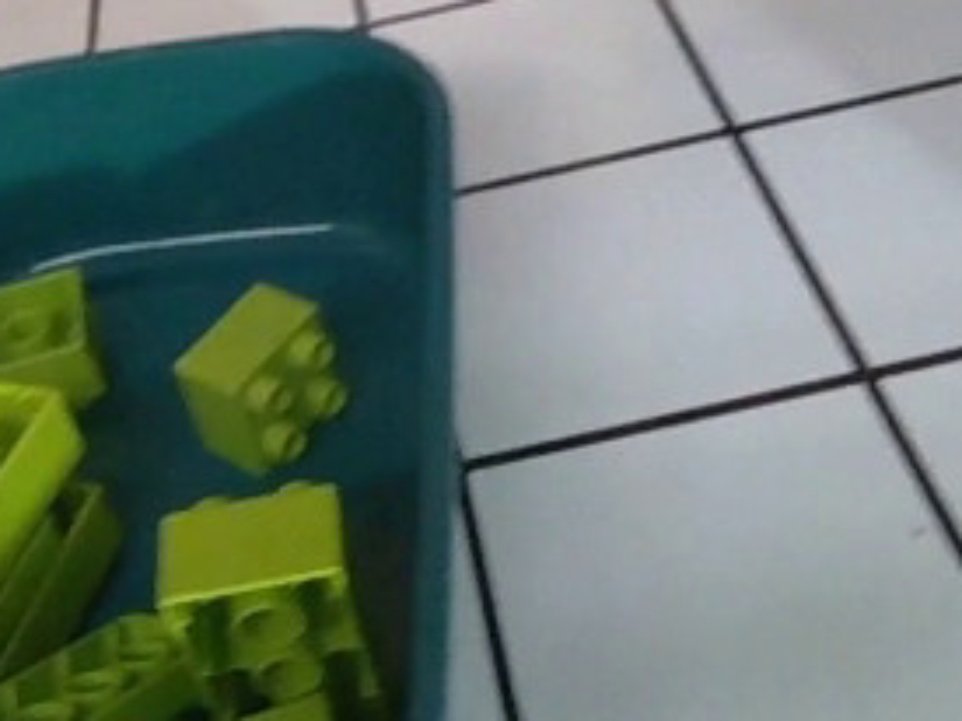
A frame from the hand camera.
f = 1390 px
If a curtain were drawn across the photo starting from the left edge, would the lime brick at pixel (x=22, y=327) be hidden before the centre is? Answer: Yes.
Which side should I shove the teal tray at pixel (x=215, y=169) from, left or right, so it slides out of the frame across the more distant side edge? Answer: Left.
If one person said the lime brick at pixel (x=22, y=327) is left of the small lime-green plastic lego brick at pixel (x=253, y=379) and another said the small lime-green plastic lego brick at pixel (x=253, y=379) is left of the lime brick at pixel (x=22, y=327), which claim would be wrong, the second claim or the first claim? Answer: The second claim.
